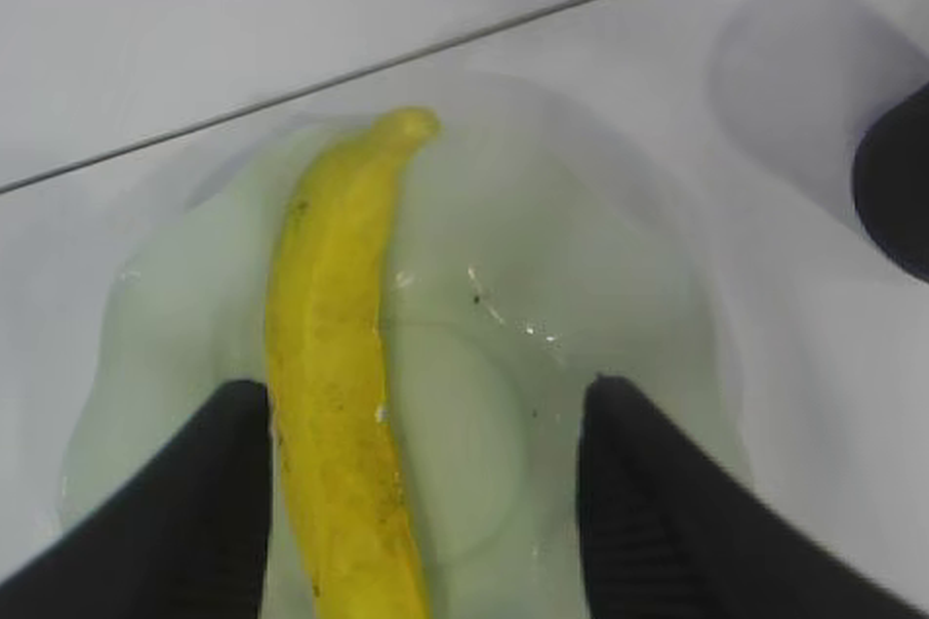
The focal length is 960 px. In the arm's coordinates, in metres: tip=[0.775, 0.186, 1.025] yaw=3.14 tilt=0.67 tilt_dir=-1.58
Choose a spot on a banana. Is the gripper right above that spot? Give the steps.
Banana: pixel (338, 405)
Spot straight below the gripper: (411, 480)
Gap right in the image ≈ -0.025 m
Gap up in the image ≈ 0.024 m
Image right, in the arm's axes = (cos(yaw), sin(yaw)) = (cos(3.14), sin(3.14)) = (-1.000, 0.002)
Image up, in the arm's axes = (-sin(yaw), cos(yaw)) = (-0.002, -1.000)
Move = gap right × image right + gap up × image up = -0.025 × (-1.000, 0.002) + 0.024 × (-0.002, -1.000) = (0.025, -0.024) m
Target = tip + move = (0.775, 0.186) + (0.025, -0.024) = (0.800, 0.162) m
Distance to move = √(0.025² + (-0.024)²) = 0.035 m
Lined up (within 0.02 m)? 0.035 ≥ 0.02, so no
